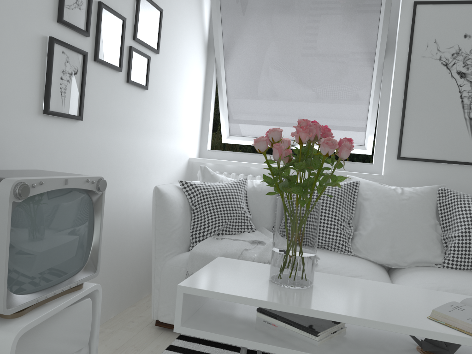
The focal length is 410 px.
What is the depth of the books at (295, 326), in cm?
146.5
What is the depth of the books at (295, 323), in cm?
146.8
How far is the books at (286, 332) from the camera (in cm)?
146.2
